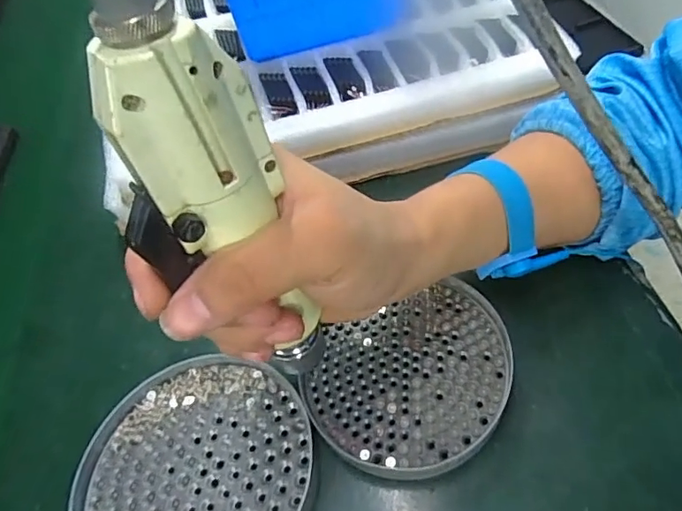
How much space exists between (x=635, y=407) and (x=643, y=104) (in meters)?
0.175

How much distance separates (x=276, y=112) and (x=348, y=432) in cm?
21.6

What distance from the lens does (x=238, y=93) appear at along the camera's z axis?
162 millimetres

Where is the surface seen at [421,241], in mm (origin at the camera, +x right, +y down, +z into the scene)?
(38, -7, 229)

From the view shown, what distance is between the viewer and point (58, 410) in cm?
31.3

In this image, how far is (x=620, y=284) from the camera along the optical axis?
0.302 metres

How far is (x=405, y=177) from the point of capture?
1.266ft

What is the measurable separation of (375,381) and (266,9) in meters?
0.262

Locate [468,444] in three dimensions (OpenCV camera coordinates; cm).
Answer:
(6.6, 9.5, 25.8)

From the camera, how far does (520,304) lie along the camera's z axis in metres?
0.304

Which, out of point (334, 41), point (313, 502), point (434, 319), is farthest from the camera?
point (334, 41)

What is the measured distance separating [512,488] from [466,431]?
35mm

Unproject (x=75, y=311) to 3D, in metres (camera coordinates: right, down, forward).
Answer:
(-0.170, 0.035, 0.355)

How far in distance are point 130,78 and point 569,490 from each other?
260mm

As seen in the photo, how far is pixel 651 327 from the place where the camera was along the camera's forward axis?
28.2 cm

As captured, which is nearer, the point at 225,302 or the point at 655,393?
the point at 225,302

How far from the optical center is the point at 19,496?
0.291m

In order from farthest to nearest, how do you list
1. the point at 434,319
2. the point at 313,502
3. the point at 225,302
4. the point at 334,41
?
1. the point at 334,41
2. the point at 434,319
3. the point at 313,502
4. the point at 225,302

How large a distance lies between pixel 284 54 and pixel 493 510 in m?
0.332

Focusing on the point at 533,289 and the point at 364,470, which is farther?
the point at 533,289

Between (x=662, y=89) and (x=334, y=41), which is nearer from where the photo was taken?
(x=662, y=89)

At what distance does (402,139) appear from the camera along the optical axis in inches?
14.30

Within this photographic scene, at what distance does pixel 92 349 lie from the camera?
1.088ft
